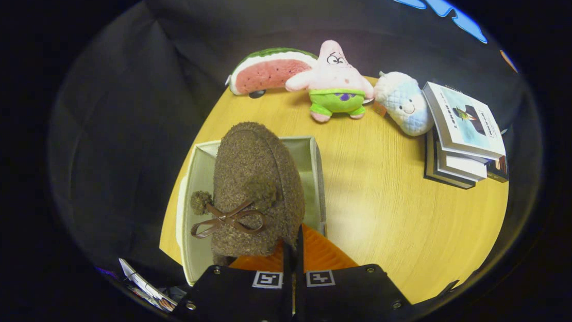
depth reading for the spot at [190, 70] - 641 mm
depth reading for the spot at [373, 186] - 318 mm
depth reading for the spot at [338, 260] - 81 mm
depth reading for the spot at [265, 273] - 66 mm
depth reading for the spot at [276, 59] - 363 mm
